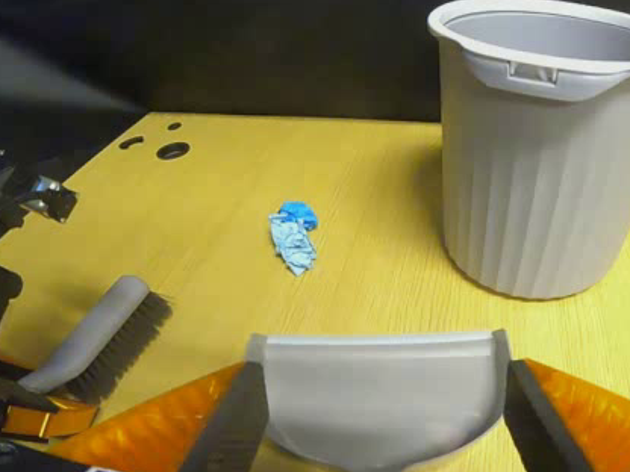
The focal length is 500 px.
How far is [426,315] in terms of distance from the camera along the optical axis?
16.00 inches

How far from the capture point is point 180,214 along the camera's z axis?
0.571 metres

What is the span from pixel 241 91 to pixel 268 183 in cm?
20.2

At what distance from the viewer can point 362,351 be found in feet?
1.209

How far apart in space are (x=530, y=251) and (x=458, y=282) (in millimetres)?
93

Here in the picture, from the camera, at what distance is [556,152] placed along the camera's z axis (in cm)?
27.9

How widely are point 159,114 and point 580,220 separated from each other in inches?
28.53

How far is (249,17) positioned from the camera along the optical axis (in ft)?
1.896

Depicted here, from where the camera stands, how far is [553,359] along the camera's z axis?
1.125ft

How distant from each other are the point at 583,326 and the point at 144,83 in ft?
2.376

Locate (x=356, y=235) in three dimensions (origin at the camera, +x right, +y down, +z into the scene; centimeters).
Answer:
(4.3, 0.0, 50.3)

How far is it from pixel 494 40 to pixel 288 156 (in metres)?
0.340

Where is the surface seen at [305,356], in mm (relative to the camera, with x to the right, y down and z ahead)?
(-10, 109, 375)

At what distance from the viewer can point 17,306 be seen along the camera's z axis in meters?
0.460

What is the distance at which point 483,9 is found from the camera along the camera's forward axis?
0.365 meters

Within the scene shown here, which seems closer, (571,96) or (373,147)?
(571,96)

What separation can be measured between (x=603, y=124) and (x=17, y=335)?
0.553 metres

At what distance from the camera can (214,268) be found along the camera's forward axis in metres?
0.487

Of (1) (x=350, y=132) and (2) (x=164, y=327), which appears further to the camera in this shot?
(1) (x=350, y=132)

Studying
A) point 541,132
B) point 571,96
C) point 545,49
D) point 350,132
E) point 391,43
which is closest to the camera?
point 571,96

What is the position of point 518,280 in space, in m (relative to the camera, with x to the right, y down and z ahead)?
(0.167, 0.047, 0.379)

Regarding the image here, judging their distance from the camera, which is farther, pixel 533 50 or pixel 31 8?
pixel 31 8

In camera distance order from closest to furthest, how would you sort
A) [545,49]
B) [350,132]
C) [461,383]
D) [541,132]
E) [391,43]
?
1. [541,132]
2. [461,383]
3. [545,49]
4. [391,43]
5. [350,132]
